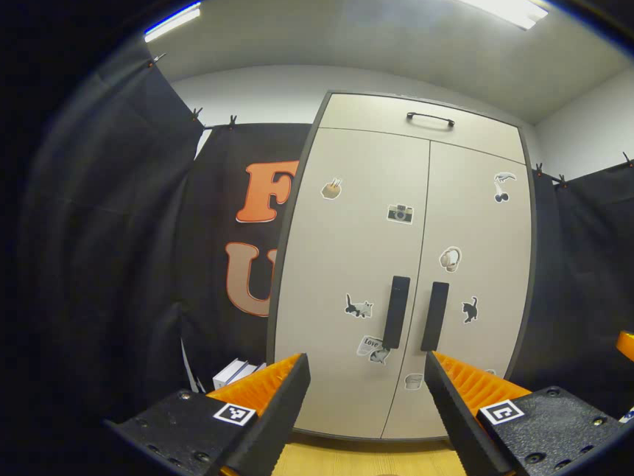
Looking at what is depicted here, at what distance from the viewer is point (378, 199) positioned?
43.7 centimetres

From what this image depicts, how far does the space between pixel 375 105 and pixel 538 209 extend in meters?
0.968

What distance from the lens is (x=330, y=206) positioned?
17.78 inches

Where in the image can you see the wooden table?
(341,474)

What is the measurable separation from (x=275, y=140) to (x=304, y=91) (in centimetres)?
54.1

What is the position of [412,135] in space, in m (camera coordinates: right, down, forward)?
(0.205, -0.272, 0.463)

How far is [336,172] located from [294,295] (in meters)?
0.285

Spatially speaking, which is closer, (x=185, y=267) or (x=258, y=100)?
(x=185, y=267)

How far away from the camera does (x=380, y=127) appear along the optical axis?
0.484m

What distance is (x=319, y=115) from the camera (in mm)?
527

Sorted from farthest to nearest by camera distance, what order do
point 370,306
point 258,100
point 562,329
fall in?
point 258,100 → point 562,329 → point 370,306

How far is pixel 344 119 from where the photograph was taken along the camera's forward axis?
19.98 inches

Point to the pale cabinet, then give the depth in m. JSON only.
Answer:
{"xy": [356, 223], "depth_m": 0.433}

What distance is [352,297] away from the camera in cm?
40.5

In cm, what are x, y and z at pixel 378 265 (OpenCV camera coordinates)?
(10.9, 5.6, 40.8)

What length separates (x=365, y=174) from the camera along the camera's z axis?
454mm

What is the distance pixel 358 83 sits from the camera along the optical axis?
1.415m

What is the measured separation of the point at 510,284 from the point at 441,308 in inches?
7.20

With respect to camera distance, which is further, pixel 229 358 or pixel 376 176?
pixel 229 358
